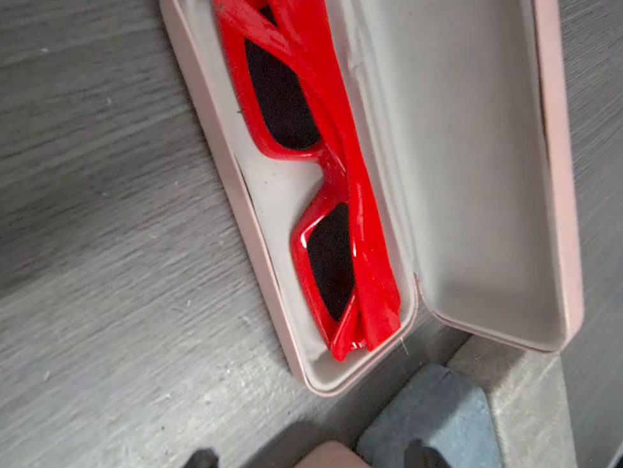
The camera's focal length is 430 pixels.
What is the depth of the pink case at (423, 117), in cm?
13.6
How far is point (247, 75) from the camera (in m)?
0.149
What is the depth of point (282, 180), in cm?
17.1
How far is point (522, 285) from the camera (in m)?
0.163
